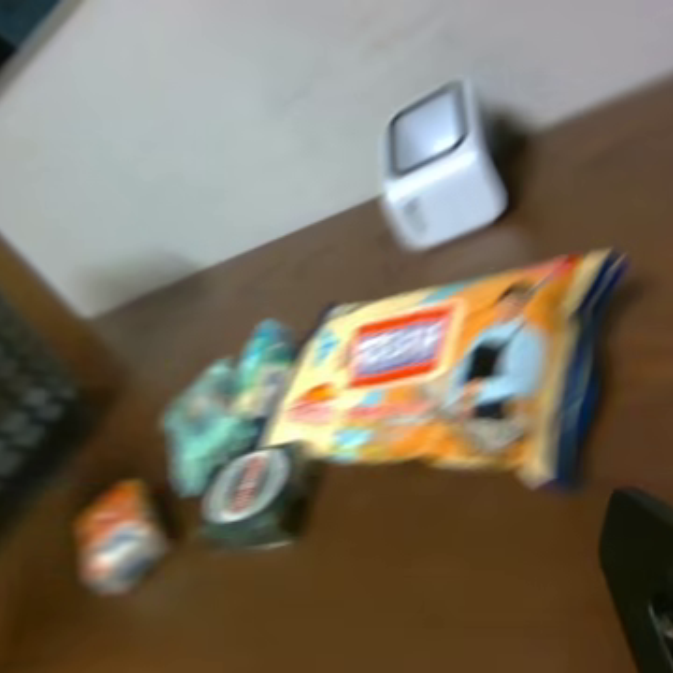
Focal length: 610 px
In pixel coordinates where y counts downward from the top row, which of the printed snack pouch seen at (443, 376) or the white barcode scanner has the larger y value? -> the printed snack pouch
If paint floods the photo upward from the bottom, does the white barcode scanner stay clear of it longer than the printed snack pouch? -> yes
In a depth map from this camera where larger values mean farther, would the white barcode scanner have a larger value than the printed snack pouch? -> yes
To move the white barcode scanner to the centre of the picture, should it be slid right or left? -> left
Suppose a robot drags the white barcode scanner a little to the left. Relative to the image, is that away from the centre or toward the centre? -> toward the centre
